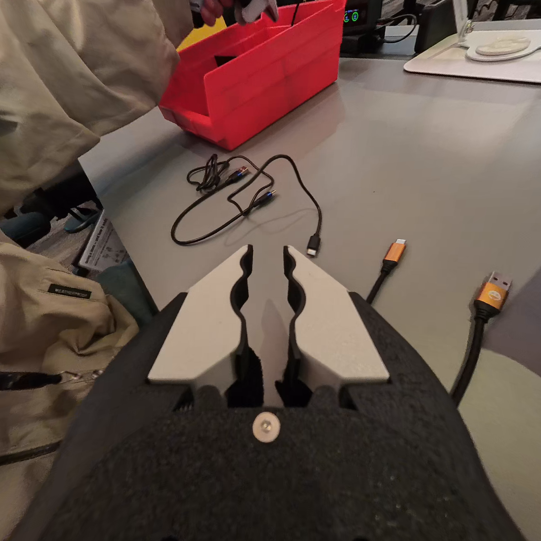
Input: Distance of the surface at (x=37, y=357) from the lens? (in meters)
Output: 0.213
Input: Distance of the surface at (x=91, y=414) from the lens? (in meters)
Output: 0.055
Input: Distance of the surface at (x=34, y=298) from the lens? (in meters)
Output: 0.214
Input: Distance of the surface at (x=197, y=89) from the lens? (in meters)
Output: 0.454
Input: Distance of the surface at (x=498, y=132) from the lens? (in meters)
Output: 0.256
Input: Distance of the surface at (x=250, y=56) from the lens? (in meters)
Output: 0.304
